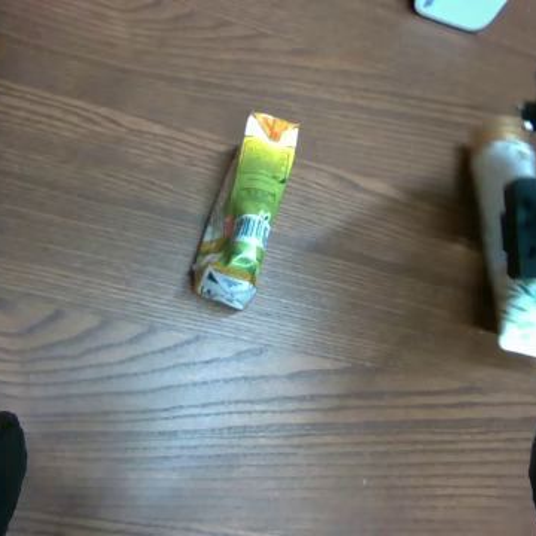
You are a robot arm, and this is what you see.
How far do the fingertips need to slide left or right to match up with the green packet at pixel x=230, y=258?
left: 0.026m

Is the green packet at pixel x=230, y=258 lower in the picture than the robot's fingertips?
no

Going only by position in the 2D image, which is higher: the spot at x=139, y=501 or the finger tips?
the finger tips

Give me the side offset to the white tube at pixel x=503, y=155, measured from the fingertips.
right: 0.207m

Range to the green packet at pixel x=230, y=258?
~0.312m

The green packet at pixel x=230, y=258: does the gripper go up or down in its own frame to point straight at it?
down

